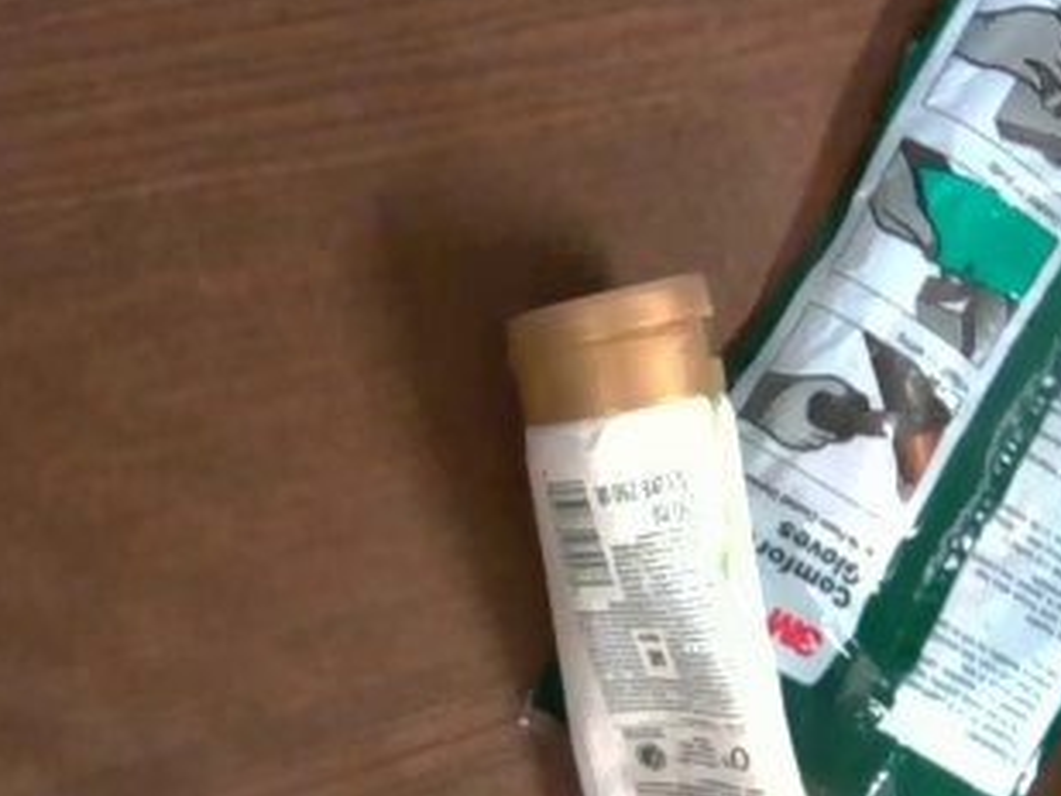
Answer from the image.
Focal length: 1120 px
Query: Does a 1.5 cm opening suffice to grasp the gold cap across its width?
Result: nope
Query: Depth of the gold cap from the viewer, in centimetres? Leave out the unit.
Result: 24.0
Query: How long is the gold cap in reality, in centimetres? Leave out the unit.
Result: 4.2
